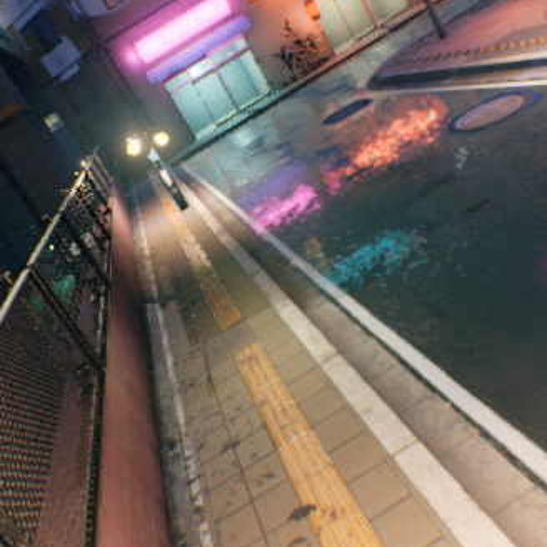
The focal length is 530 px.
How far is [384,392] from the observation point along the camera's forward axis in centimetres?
496

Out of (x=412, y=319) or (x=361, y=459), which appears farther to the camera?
(x=412, y=319)

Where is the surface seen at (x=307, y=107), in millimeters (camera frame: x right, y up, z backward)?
(1096, 5754, -18184)

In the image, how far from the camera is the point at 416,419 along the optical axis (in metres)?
4.57

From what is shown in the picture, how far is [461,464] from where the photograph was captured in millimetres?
4063

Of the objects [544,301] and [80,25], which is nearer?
[544,301]

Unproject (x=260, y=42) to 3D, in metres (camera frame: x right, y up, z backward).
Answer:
(-0.61, 10.54, -23.39)

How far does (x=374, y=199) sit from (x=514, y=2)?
9.99 m

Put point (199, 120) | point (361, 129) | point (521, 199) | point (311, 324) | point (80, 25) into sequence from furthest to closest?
1. point (199, 120)
2. point (80, 25)
3. point (361, 129)
4. point (521, 199)
5. point (311, 324)

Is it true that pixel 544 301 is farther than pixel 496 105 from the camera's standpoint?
No

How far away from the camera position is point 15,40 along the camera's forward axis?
2217 centimetres

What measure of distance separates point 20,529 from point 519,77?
10672mm

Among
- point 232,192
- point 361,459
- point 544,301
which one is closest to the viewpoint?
point 361,459

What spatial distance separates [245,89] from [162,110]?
5807 mm

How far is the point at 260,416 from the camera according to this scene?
512cm

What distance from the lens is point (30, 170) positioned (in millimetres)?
17868

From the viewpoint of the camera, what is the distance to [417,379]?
4.95 metres

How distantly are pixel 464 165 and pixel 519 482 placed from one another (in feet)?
17.5

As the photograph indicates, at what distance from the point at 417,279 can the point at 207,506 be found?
3.26 metres

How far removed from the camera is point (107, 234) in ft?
30.1

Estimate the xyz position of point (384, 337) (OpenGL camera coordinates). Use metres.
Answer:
(1.04, -0.59, -5.63)

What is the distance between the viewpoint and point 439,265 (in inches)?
246

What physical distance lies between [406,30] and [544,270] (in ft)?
62.9
